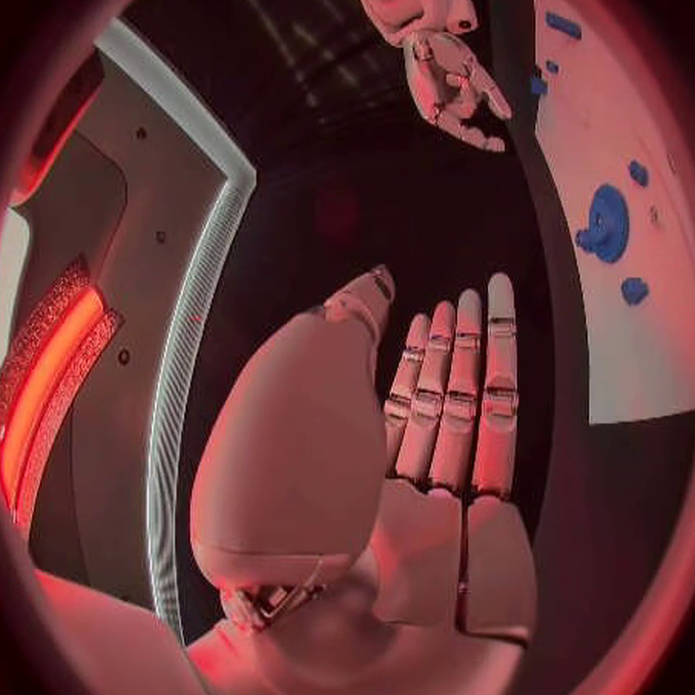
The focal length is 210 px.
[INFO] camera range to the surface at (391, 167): 33.0 inches
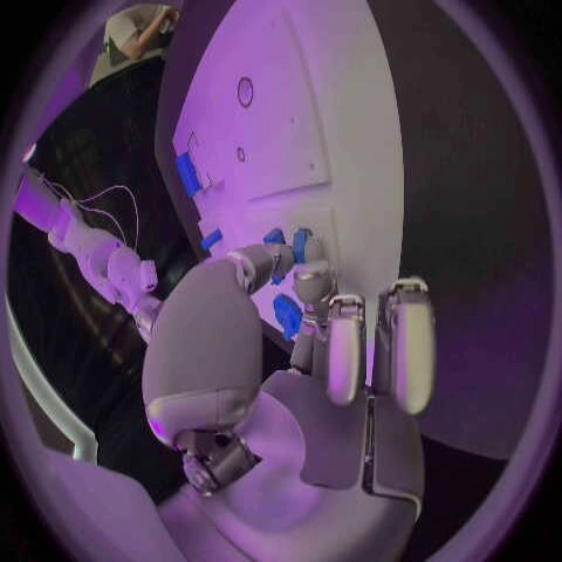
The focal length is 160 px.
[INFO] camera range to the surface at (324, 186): 4.4 inches
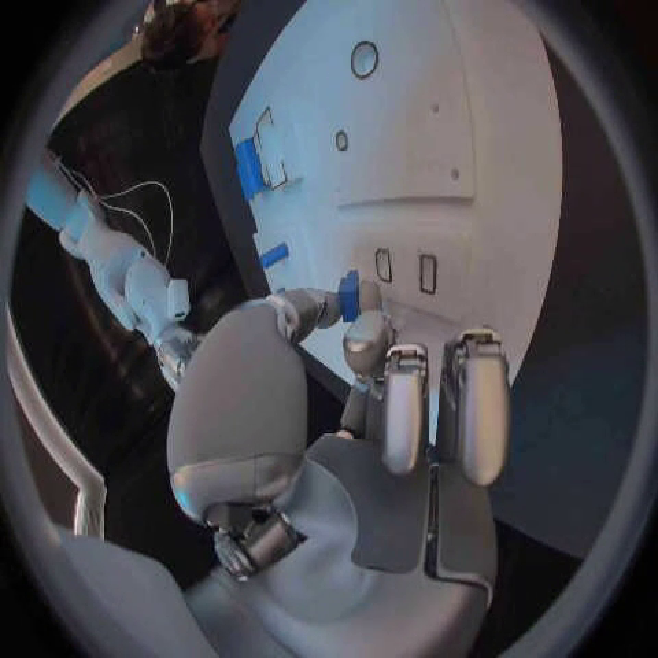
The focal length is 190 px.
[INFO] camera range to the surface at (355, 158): 4.5 inches
